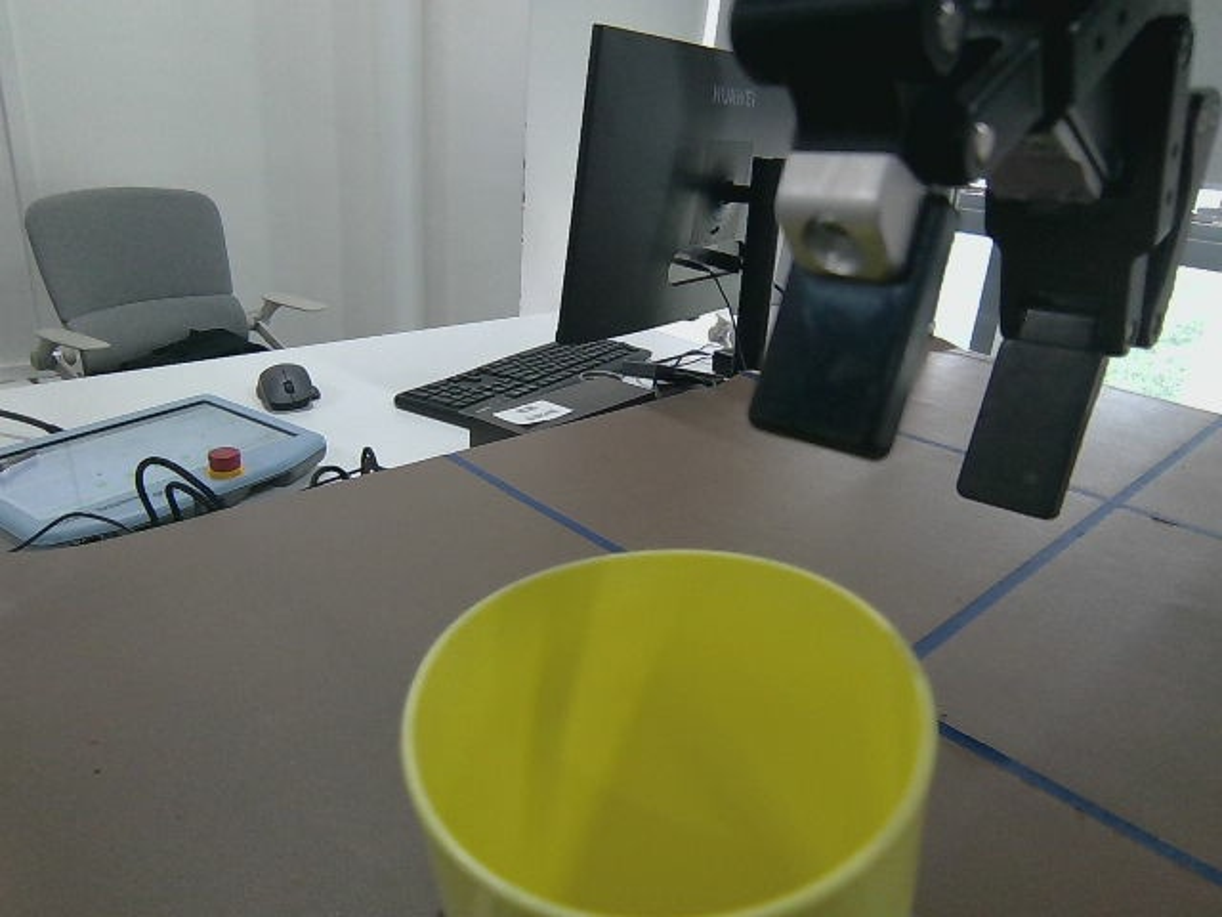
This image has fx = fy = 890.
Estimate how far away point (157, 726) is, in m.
0.41
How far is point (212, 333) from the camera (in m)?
2.10
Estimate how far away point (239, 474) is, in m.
0.84
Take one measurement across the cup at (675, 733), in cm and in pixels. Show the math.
Actual span ≈ 7.2 cm
Endpoints: (401, 733), (936, 733)
Span in the image = 936 − 401 = 535 px
